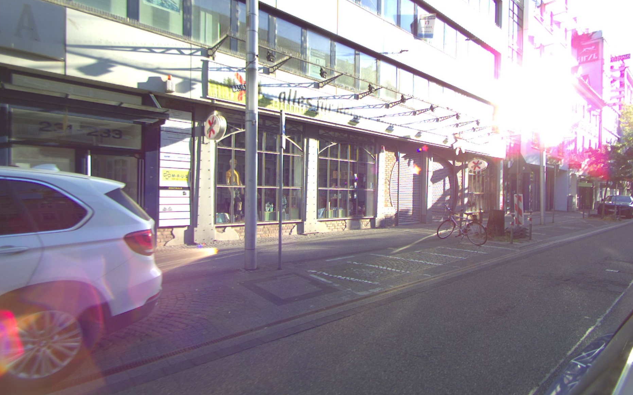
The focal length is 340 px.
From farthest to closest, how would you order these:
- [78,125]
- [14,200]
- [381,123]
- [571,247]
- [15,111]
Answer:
[381,123] > [571,247] > [78,125] > [15,111] > [14,200]

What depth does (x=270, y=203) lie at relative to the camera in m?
10.8

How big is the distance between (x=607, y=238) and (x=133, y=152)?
15093 mm

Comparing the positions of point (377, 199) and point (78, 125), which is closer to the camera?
point (78, 125)

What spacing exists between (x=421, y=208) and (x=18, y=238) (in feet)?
51.5

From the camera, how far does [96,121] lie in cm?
860

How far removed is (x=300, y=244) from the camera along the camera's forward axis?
915cm

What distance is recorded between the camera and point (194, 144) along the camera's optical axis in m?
8.94

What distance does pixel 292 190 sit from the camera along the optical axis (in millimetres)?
11471

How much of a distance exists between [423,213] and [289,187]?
26.8 ft

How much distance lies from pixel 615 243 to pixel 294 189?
10143mm

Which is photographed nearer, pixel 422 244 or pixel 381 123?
pixel 422 244

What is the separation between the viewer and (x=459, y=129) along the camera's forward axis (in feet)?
55.7

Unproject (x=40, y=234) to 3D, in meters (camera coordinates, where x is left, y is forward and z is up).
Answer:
(2.24, 2.70, -0.29)

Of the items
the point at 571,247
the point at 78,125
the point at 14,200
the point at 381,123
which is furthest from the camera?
the point at 381,123

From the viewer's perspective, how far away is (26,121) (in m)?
8.60

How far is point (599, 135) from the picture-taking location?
38510mm

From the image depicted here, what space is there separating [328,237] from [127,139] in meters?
6.50

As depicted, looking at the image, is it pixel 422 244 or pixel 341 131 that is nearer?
pixel 422 244

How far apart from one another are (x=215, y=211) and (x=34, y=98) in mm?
4667

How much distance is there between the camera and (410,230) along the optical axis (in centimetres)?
1274

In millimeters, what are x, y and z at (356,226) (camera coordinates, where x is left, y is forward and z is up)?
(-1549, 13152, -1100)

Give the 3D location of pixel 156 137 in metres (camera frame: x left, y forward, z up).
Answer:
(3.88, 8.10, 1.40)
